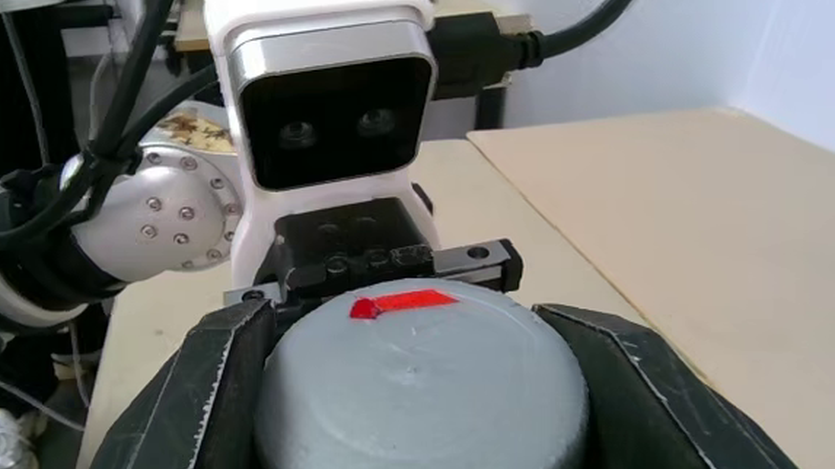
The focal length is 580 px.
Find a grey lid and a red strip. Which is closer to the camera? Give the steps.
Grey lid: pixel (421, 431), depth ≈ 7.4 cm
Red strip: pixel (366, 308), depth ≈ 9.9 cm
Depths: 7.4 < 9.9
Closer to the camera: grey lid
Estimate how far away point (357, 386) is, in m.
0.080
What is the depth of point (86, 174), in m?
0.158
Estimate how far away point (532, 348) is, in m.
0.084
